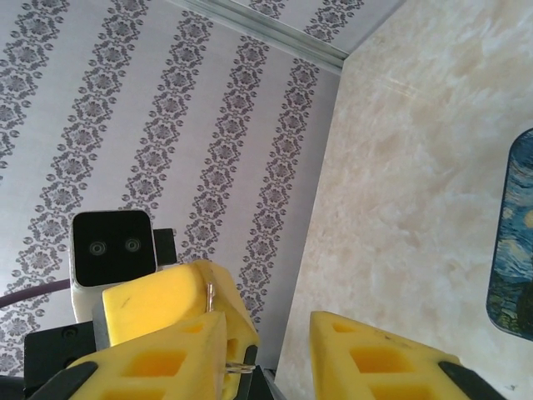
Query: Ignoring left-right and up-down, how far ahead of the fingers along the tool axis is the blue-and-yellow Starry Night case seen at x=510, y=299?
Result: About 79 millimeters.
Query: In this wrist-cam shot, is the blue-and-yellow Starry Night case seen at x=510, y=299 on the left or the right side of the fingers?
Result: Right.
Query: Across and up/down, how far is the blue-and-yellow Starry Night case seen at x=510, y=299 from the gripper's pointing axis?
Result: 144 millimeters to the right and 62 millimeters down.
